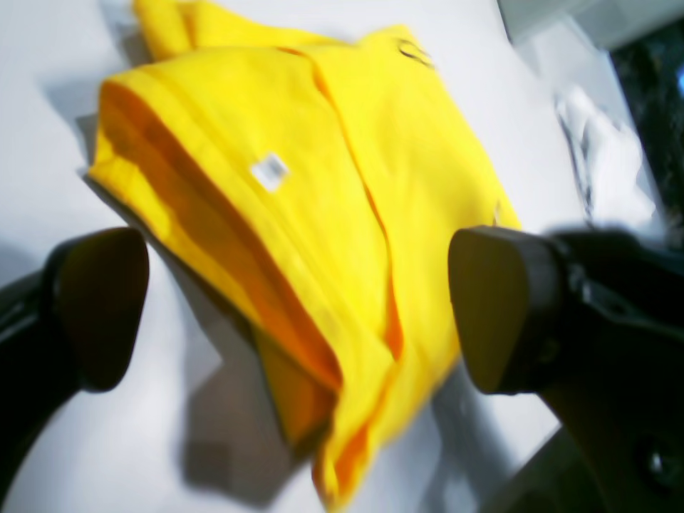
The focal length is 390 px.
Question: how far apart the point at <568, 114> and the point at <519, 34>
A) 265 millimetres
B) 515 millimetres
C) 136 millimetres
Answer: C)

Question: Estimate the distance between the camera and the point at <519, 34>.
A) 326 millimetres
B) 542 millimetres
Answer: B)

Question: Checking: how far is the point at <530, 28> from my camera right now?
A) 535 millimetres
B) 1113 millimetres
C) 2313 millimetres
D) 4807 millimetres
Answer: A)

